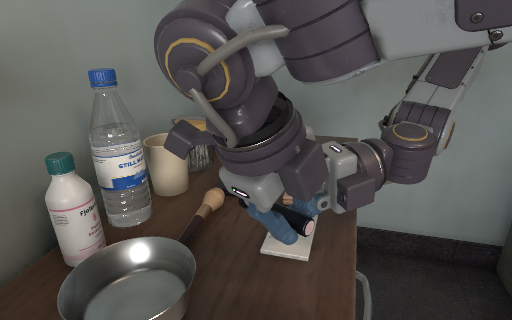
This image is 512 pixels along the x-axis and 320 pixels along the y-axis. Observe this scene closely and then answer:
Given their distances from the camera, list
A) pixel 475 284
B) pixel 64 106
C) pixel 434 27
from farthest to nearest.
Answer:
pixel 475 284
pixel 64 106
pixel 434 27

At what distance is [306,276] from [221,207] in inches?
7.44

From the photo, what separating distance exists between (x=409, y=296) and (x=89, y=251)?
1329 millimetres

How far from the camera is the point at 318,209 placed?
373 mm

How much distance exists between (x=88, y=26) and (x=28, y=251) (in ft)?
1.031

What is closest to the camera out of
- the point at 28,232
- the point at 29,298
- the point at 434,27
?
the point at 434,27

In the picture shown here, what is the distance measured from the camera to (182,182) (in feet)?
1.784

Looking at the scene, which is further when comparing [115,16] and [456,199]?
[456,199]

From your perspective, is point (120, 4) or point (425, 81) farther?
point (120, 4)

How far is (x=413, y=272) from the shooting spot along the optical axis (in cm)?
144.1

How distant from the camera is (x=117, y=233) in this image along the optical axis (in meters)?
0.447

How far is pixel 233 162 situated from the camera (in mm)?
223

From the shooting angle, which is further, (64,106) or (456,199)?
(456,199)

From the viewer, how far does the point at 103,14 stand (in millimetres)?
484

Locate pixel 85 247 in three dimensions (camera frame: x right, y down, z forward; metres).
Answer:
(-0.199, 0.102, 0.375)

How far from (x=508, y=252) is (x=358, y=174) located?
4.704 feet

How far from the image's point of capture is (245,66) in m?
0.170

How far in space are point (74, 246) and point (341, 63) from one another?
364 mm

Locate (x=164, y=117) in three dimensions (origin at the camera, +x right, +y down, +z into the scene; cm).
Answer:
(-19.0, -8.8, 66.6)

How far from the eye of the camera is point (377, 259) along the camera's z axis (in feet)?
5.007

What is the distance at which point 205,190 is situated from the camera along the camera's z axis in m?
0.557

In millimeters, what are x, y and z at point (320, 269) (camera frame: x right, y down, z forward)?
(75, 127, 371)

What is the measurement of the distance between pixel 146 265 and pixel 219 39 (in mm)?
285
